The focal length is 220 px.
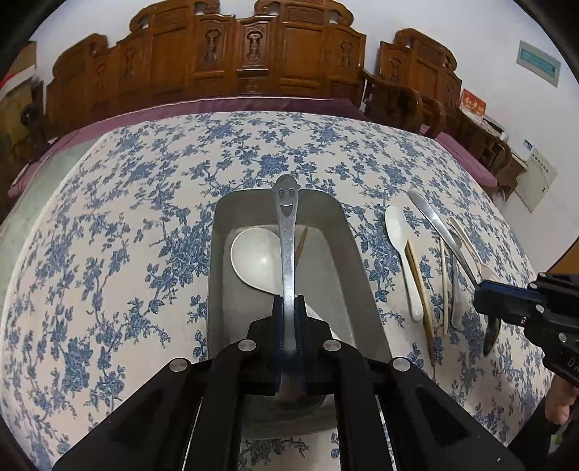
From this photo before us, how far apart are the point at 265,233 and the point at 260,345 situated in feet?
0.466

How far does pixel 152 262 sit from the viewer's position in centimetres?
21.0

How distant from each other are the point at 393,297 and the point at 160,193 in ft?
1.097

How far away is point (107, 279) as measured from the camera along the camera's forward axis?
0.188 metres

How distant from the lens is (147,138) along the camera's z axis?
38.1cm

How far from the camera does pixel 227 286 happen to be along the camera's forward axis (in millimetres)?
205

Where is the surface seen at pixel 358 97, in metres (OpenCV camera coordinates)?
(0.377, -0.817, 0.979)

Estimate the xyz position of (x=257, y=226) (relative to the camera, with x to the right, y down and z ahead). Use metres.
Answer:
(-0.036, -0.023, 0.248)

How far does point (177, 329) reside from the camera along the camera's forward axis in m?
0.174

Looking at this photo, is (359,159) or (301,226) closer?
(301,226)

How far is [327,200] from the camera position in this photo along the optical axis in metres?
0.226

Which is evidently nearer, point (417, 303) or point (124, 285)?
point (124, 285)

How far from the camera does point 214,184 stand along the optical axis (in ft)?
0.974

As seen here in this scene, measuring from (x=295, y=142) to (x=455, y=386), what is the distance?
461mm

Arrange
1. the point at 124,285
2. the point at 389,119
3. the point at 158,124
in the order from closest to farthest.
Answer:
the point at 124,285 → the point at 158,124 → the point at 389,119

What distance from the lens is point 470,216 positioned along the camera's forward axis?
343mm

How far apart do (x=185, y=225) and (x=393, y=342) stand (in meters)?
0.264
